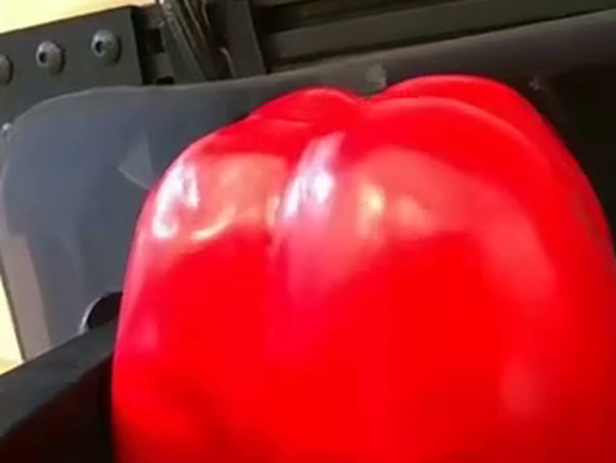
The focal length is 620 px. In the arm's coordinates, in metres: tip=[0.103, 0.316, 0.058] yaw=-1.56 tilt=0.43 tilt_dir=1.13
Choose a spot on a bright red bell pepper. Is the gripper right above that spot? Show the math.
Bright red bell pepper: at (373, 310)
Going straight down, the gripper lands at: (389, 328)
Offset right in the image: about 0.009 m (as if seen from straight overhead; perspective puts the point's pixel left of the landing spot)
Offset up in the image: about 0.015 m
Image right, in the arm's axes = (cos(yaw), sin(yaw)) = (cos(-1.56), sin(-1.56)) = (0.011, -1.000)
Image up, in the arm's axes = (-sin(yaw), cos(yaw)) = (1.000, 0.011)
Move = offset right * image right + offset up * image up = 0.009 * (0.011, -1.000) + 0.015 * (1.000, 0.011) = (0.015, -0.009) m
New position = tip + move = (0.103, 0.316) + (0.015, -0.009) = (0.118, 0.307) m
Length of the move = sqrt(0.015^2 + (-0.009)^2) = 0.017 m
Lined up (within 0.02 m)? 0.017 < 0.02, so yes
